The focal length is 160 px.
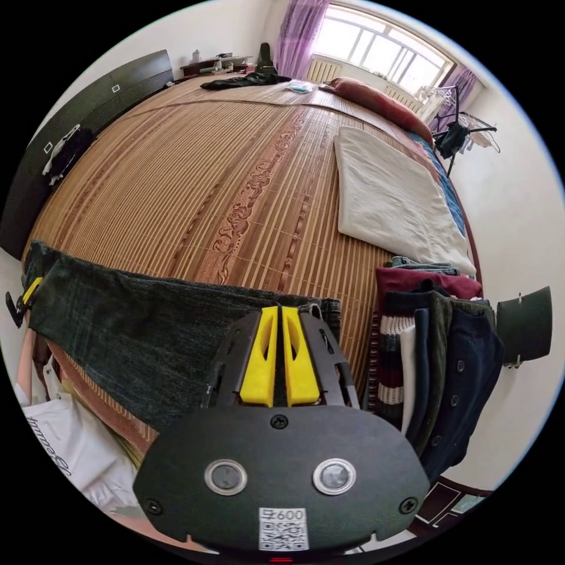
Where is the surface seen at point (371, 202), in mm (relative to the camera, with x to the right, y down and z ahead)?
(164, -162, 257)

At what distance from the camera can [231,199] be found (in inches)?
9.81

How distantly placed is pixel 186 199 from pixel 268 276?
0.717 feet

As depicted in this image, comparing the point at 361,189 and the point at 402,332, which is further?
the point at 361,189

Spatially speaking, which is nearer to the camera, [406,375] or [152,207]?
[406,375]

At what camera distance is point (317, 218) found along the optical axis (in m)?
0.26

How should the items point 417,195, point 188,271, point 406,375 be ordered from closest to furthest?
point 406,375
point 188,271
point 417,195

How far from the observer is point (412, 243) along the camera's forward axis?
0.856 feet

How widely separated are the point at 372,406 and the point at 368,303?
15.5 cm

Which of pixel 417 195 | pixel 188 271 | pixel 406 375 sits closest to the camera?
pixel 406 375

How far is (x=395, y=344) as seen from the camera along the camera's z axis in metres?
0.16

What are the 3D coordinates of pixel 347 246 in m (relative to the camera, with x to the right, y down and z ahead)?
(0.106, -0.069, 0.253)

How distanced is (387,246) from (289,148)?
0.30m

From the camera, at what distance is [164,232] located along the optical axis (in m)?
0.23

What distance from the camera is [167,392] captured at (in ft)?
0.53

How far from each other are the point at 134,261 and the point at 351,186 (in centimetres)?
40.7

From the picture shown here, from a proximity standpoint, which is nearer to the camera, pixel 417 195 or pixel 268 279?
pixel 268 279

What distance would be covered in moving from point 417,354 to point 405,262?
166 mm

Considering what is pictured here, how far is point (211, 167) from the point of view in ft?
0.89

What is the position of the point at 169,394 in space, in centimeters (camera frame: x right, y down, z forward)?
(-14.9, 13.7, 16.0)

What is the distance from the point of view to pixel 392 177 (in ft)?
0.94

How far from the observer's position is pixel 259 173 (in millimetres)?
267

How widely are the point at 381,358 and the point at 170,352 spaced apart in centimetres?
26.6
